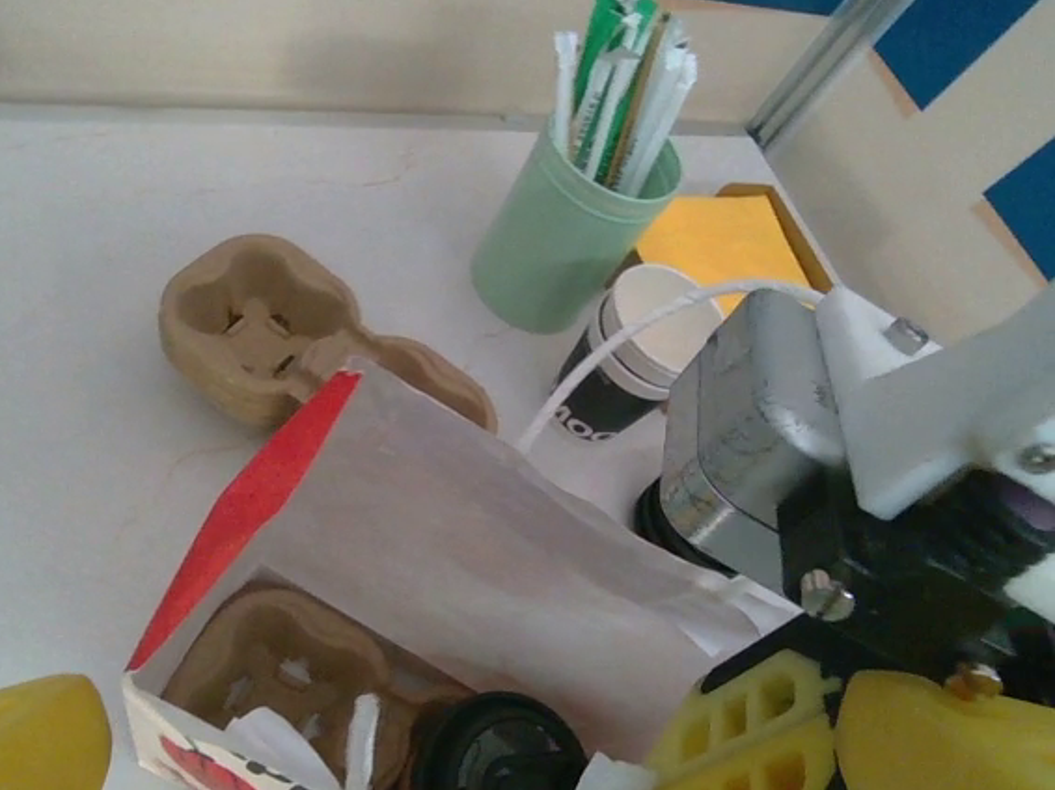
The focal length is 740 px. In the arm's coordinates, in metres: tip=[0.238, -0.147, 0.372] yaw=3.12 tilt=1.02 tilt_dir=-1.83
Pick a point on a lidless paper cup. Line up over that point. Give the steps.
Lidless paper cup: pixel (638, 356)
Going straight down, the gripper lands at: (322, 786)
Offset right in the image ≈ 0.197 m
Offset up in the image ≈ 0.260 m
Image right, in the arm's axes = (cos(yaw), sin(yaw)) = (cos(3.12), sin(3.12)) = (-1.000, 0.022)
Image up, in the arm's axes = (-sin(yaw), cos(yaw)) = (-0.022, -1.000)
Move = offset right · image right + offset up · image up = 0.197 · (-1.000, 0.022) + 0.260 · (-0.022, -1.000) = (-0.203, -0.256) m
Goal = tip + move = (0.238, -0.147) + (-0.203, -0.256) = (0.035, -0.403) m
Distance to move = √((-0.203)² + (-0.256)²) = 0.327 m
Lined up already (within 0.02 m)? 0.327 ≥ 0.02, so no
